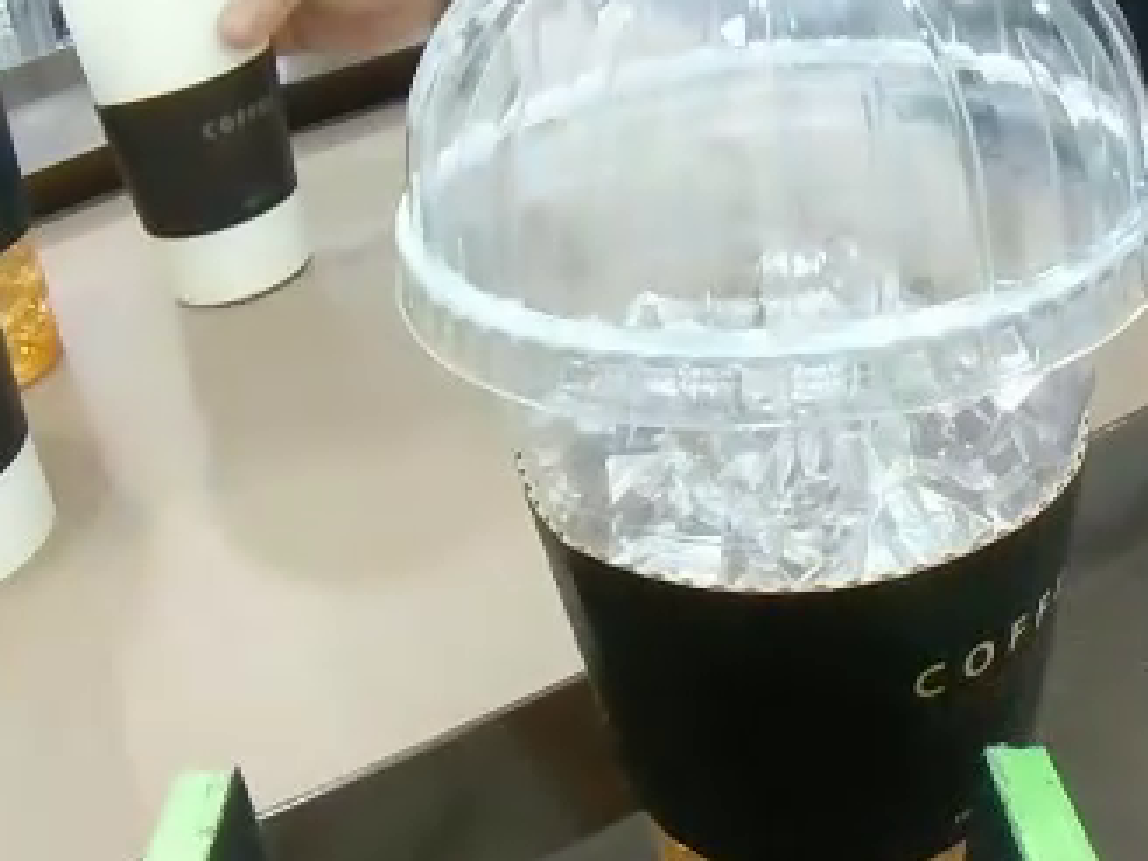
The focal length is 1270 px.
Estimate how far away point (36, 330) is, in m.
0.438
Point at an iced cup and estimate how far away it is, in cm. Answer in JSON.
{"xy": [785, 208], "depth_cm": 11.7}
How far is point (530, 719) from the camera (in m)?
0.243
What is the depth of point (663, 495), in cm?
13.5
